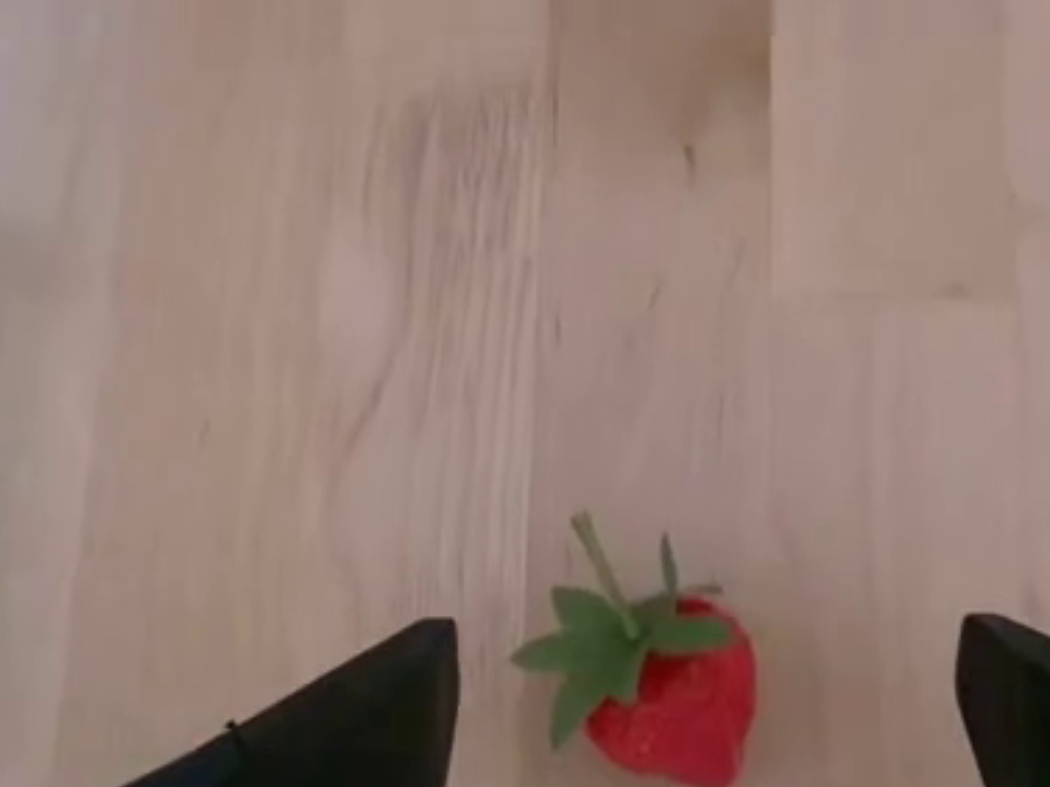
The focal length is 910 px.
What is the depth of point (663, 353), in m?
0.180
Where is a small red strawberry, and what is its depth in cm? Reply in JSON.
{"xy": [671, 699], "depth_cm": 13.9}
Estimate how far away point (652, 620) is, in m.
0.145
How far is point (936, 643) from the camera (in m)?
0.168
